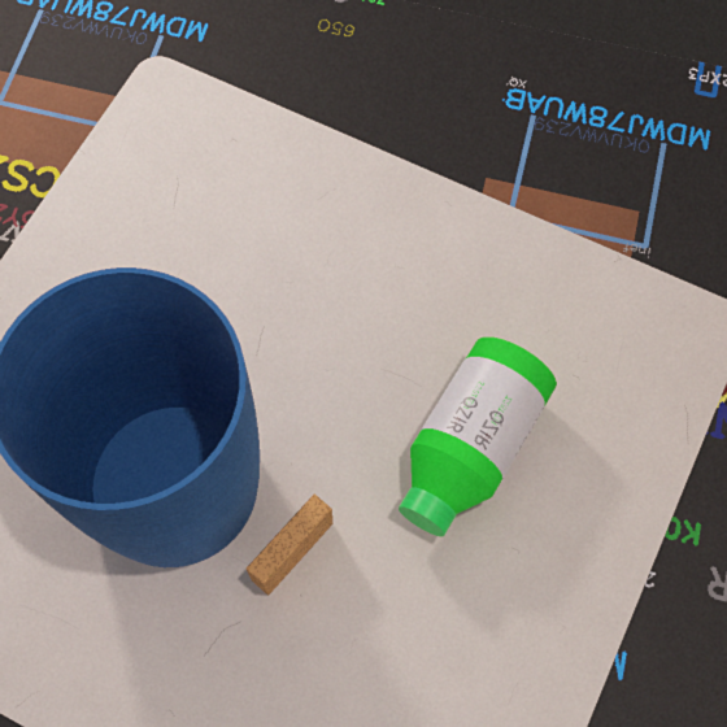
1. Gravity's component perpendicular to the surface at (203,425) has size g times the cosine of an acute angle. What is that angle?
0°
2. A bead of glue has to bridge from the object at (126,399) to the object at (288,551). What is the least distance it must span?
2.0 cm
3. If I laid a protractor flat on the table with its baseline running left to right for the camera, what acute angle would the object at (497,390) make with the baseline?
59°
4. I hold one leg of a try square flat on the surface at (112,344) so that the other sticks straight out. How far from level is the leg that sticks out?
2°
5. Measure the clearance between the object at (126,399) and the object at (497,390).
8.0 cm
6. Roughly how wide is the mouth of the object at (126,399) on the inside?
11.1 cm
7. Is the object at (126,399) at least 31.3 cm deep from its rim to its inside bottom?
no
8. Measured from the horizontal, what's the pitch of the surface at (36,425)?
88°
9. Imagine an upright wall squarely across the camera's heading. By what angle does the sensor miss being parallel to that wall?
68°
